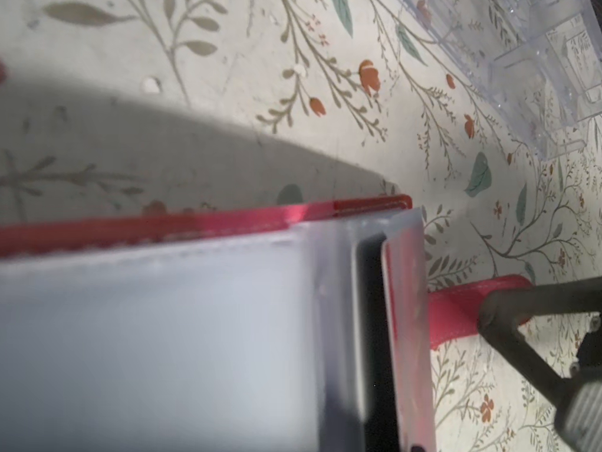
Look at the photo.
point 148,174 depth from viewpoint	99 mm.
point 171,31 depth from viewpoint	104 mm.
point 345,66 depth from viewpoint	140 mm.
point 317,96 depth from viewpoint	130 mm.
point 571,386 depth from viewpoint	72 mm.
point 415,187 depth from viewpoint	160 mm.
